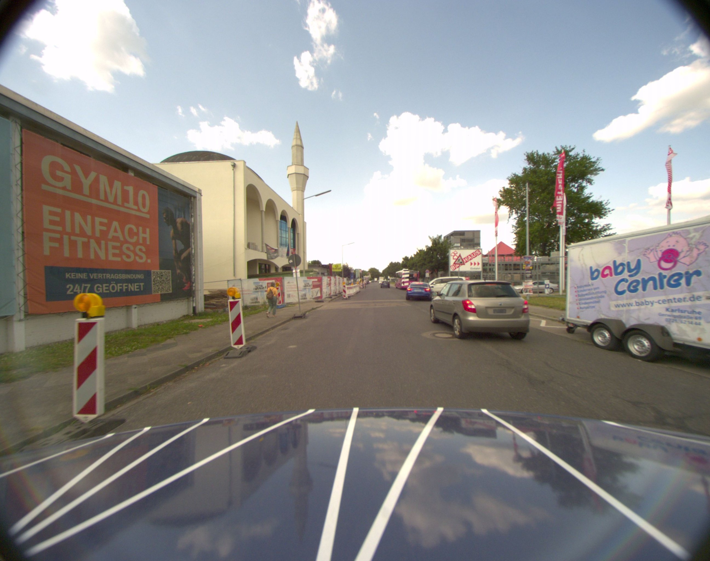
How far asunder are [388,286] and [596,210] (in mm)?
32528

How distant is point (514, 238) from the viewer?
1572 inches

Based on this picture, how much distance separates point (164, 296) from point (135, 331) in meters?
2.26

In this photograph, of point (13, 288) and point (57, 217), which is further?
point (57, 217)

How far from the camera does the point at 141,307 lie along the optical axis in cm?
1213

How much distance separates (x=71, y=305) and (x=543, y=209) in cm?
4736

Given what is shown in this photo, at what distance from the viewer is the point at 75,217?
30.5ft

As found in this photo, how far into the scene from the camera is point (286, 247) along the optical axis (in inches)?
1421

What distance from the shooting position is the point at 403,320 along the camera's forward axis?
10599 mm

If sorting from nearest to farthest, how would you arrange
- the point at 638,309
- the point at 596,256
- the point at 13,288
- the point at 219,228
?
the point at 638,309 < the point at 596,256 < the point at 13,288 < the point at 219,228

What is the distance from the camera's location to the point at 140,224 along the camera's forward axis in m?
11.9

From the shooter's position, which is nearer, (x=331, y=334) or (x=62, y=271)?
(x=331, y=334)

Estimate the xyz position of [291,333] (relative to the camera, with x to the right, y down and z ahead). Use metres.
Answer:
(-2.19, 1.70, 8.41)

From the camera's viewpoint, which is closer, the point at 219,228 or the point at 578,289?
the point at 578,289

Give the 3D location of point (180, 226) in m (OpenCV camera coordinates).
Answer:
(-10.11, -3.26, 14.29)

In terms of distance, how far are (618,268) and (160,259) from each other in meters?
17.6

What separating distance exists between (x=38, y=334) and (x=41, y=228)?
11.8 feet

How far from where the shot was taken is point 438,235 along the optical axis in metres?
47.6

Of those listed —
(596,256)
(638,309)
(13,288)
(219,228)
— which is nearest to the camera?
(638,309)

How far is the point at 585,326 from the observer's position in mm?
6187

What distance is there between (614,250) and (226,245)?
22.9 metres

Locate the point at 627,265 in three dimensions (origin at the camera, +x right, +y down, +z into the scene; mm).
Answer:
(5670, -365, 5207)

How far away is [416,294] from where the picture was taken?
56.5 ft
